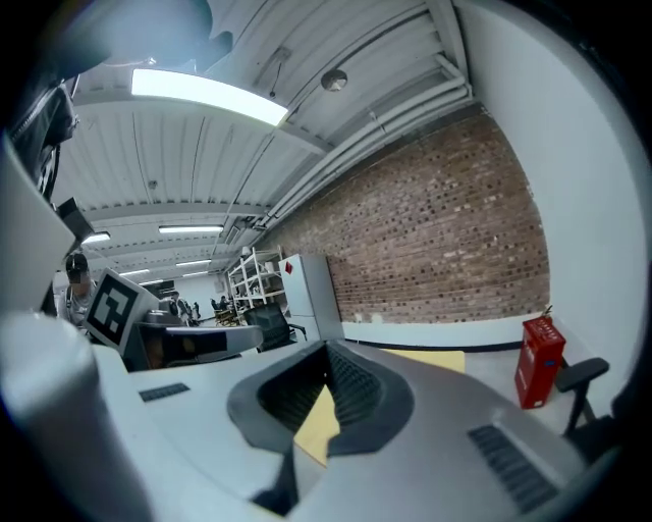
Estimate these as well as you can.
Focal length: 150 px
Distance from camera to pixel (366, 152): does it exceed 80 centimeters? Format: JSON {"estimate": true}
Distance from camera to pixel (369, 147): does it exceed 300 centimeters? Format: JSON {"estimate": false}
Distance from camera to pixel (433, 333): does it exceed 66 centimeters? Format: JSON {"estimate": true}
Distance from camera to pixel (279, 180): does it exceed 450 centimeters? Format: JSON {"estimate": false}
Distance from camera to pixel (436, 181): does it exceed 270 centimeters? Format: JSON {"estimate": false}
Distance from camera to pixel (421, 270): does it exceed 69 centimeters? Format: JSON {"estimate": true}
